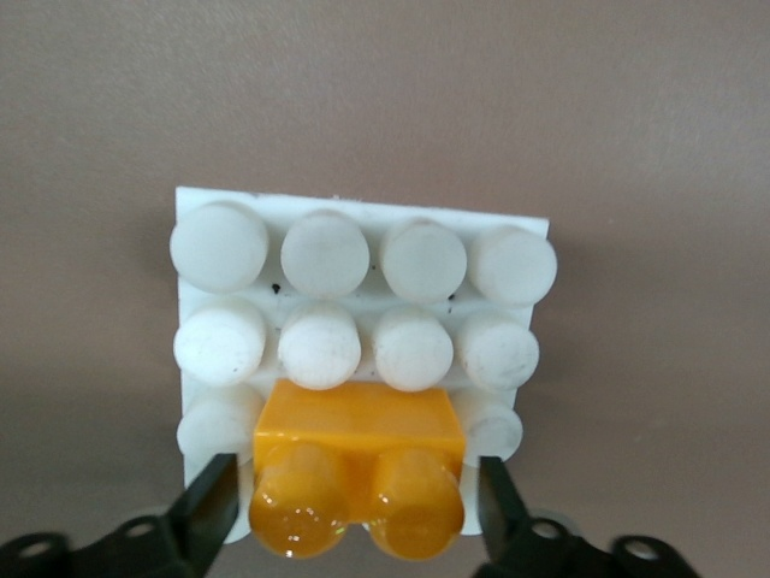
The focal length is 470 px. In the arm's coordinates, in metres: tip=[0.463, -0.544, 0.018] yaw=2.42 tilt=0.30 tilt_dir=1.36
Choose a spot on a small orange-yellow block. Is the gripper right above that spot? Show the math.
Small orange-yellow block: pixel (351, 452)
Spot straight below the gripper: (359, 470)
Offset right in the picture: about -0.003 m
Offset up in the picture: about 0.026 m
Picture right, in the arm's axes = (cos(yaw), sin(yaw)) = (cos(2.42), sin(2.42)) = (-0.751, 0.661)
Picture up, in the arm's axes = (-sin(yaw), cos(yaw)) = (-0.661, -0.751)
Move = offset right * picture right + offset up * picture up = -0.003 * (-0.751, 0.661) + 0.026 * (-0.661, -0.751) = (-0.015, -0.022) m
New position = tip + move = (0.463, -0.544) + (-0.015, -0.022) = (0.448, -0.566) m
Distance to move = sqrt((-0.015)^2 + (-0.022)^2) = 0.027 m
Lined up (within 0.02 m)? 0.027 >= 0.02, so no
